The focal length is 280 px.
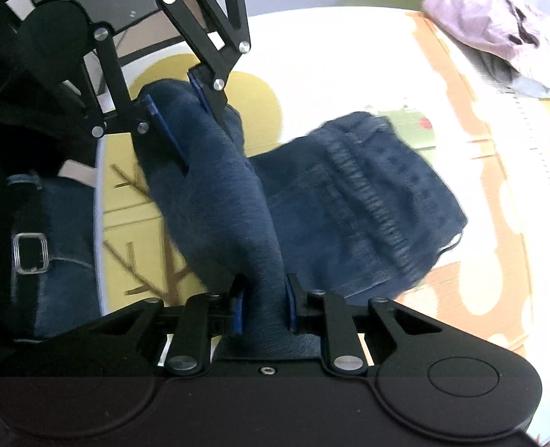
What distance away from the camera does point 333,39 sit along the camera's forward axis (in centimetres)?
36.9

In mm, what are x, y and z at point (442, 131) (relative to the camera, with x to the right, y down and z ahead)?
(228, -124, 325)

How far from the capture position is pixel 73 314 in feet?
0.989

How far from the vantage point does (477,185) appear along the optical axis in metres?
0.306

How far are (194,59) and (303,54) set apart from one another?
170 millimetres

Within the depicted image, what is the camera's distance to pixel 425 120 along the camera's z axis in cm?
33.0

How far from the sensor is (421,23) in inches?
14.52

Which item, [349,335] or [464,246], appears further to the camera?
[464,246]

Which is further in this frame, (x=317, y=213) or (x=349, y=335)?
(x=317, y=213)

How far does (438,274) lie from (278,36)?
410mm

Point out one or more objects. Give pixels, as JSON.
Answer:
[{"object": "thick bunched ridge", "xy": [224, 201]}]

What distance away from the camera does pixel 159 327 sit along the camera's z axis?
8.2cm

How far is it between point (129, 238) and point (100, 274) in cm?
6.8

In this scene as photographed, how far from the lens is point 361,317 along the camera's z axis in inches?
3.48

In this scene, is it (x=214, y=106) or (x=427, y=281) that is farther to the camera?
(x=427, y=281)

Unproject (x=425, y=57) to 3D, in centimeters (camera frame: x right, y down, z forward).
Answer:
(24.2, -26.4, 35.2)

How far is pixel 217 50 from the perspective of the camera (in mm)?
124

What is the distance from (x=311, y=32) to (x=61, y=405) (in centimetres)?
49.2
